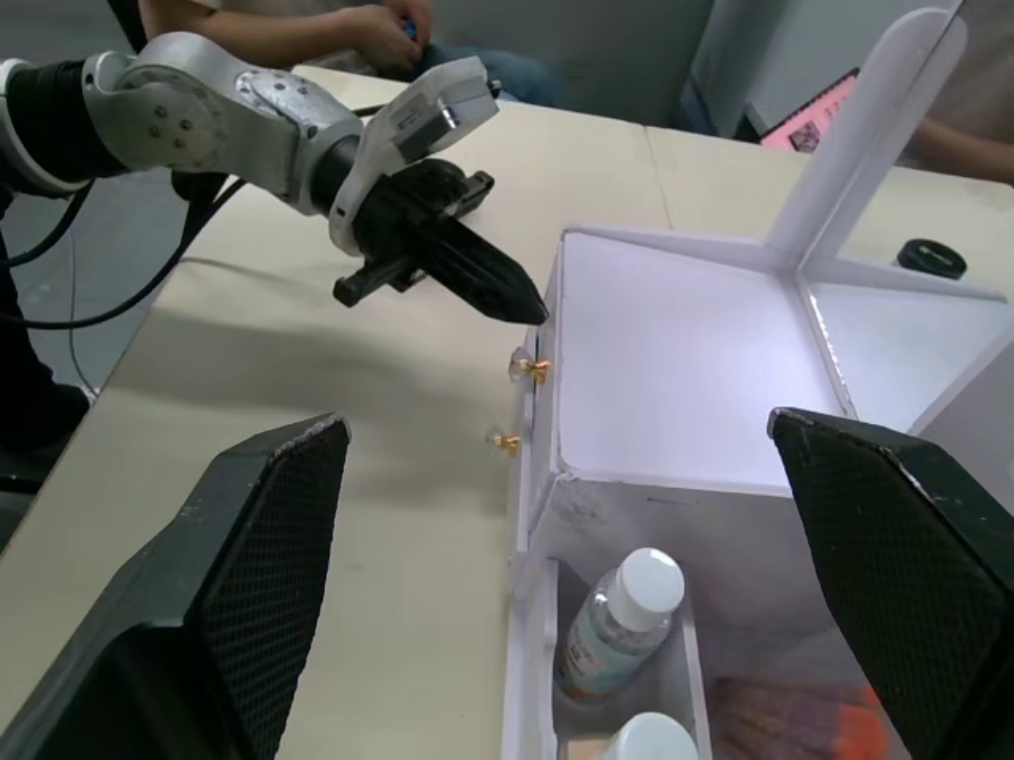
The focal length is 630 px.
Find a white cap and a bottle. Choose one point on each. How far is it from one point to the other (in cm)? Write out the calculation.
White cap: at (645, 589), depth ≈ 20.3 cm
Bottle: at (625, 618), depth ≈ 20.8 cm
Gap in the image plane ≈ 1.3 cm
Depth gap = 20.8 − 20.3 = 0.5 cm
Total distance = √(gap in the image plane² + depth gap²) = √(1.3² + 0.5²) = 1.4 cm
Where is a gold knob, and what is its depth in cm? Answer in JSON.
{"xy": [523, 368], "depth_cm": 31.9}
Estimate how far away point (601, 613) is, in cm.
21.7
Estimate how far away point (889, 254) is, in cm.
59.9
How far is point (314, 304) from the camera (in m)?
0.414
